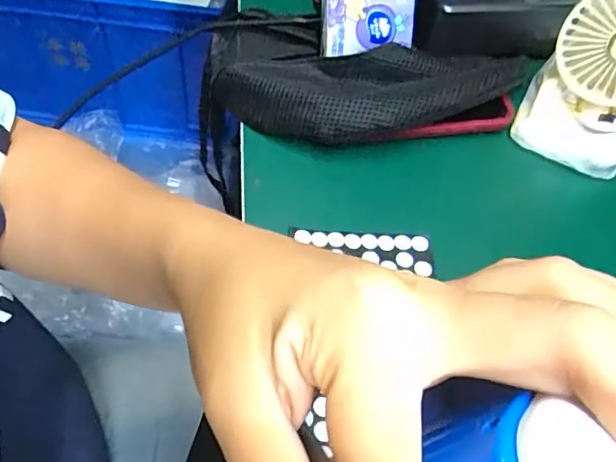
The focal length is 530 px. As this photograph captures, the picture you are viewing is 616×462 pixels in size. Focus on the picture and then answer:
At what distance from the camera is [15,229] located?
0.249m

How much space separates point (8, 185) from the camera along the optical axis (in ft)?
0.853

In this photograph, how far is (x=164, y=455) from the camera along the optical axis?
0.471 metres

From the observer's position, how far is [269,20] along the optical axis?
19.00 inches

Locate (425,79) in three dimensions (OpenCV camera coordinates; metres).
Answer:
(0.091, -0.118, 0.424)

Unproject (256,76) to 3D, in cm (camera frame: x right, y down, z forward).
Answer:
(-4.3, -12.5, 42.9)

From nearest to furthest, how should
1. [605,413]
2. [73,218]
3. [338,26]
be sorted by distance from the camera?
[605,413], [73,218], [338,26]

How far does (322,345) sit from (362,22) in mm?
389

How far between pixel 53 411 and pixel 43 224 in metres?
0.175

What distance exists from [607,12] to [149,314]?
609mm

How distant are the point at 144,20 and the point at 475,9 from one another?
0.518 meters

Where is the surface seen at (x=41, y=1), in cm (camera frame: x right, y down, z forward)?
(-41.4, -35.6, 79.3)

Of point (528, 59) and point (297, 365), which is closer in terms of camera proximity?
point (297, 365)

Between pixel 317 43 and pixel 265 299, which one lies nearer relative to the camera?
pixel 265 299

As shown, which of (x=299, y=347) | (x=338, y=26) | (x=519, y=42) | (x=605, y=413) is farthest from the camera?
(x=519, y=42)

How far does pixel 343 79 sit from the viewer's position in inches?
17.41

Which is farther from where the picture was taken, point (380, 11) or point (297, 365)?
point (380, 11)

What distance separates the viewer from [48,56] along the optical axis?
85.3cm

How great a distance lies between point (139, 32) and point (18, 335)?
61.5 centimetres

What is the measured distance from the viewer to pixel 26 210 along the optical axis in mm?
250

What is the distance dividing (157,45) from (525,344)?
0.815 m

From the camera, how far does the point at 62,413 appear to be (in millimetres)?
360

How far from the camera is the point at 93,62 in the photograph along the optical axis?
85.2cm
